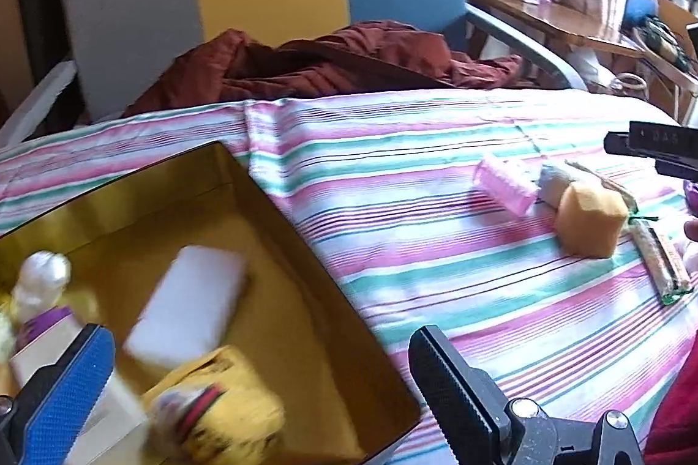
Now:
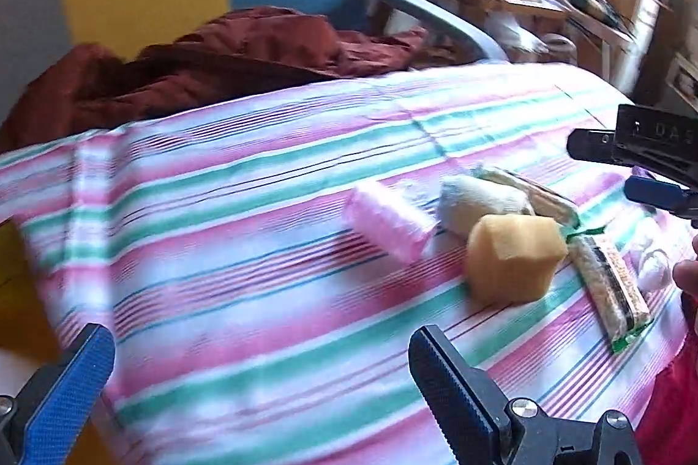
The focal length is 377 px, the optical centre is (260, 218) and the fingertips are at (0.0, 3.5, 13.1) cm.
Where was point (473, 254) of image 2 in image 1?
[564, 211]
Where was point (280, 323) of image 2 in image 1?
[434, 242]
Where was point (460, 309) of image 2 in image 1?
[554, 252]
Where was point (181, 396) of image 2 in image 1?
[365, 283]
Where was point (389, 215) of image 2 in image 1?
[507, 178]
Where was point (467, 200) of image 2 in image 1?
[559, 176]
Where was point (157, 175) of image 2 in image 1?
[325, 136]
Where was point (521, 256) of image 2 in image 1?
[597, 209]
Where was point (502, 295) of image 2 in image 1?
[582, 248]
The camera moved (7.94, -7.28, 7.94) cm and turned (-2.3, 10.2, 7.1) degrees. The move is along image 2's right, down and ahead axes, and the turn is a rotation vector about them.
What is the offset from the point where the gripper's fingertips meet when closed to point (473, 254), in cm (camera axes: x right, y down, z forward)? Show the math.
Same point in image 1: (564, 211)
Lens distortion: too large to triangulate
Depth ≈ 22.3 cm
Right of the camera ≈ 14.3 cm
Down from the camera ≈ 2.4 cm
From the fingertips = (right, down, depth) - fingertips = (14.3, 2.4, 22.3) - (0.0, 3.5, 13.1) = (14.3, -1.1, 9.2) cm
Between the fingers? no
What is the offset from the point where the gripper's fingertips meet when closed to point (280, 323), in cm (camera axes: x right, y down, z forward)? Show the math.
Same point in image 1: (434, 242)
Lens distortion: small
Corrected for the turn = (434, 242) rotated by (2.3, -10.2, -7.1) degrees = (359, 209)
Parallax in y = 209 - 323 = -114 px
Pixels from centre = 209 - 218 = -9 px
Depth = (focal length × move down - pixels from centre × move ahead) / parallax = (377 × (-7.28) - (-9) × 7.94) / (-114) = (-2744.56 - (-71.46)) / (-114) = -2673.1 / (-114) = 23.4 cm
Right of the camera ≈ 1.3 cm
Down from the camera ≈ 6.8 cm
From the fingertips = (right, down, depth) - fingertips = (1.3, 6.8, 23.4) - (0.0, 3.5, 13.1) = (1.3, 3.3, 10.3) cm
Between the fingers? no
